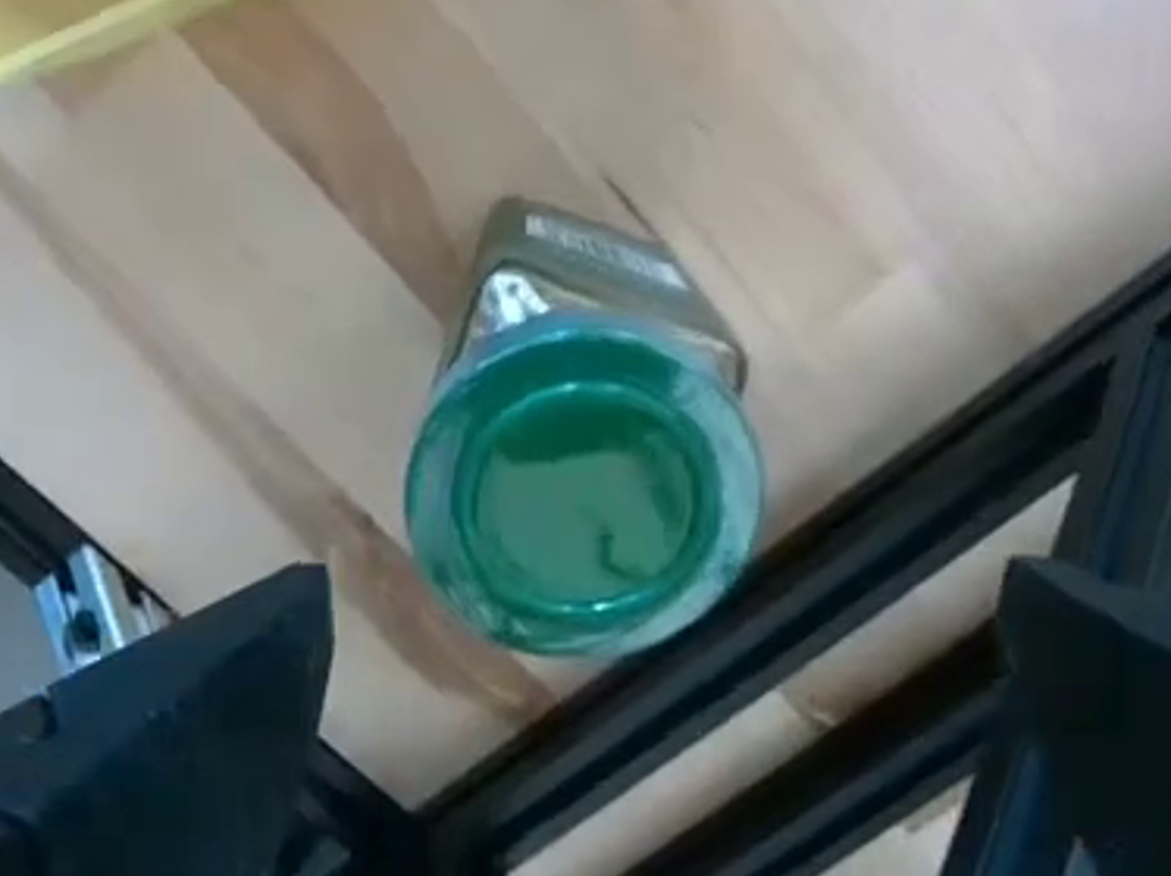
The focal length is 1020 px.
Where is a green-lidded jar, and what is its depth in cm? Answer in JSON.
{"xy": [577, 495], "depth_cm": 13.1}
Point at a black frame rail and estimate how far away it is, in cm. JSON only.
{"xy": [915, 574], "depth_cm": 23.7}
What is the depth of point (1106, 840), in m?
0.090
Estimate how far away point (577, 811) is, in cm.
26.2
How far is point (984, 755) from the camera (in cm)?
16.4
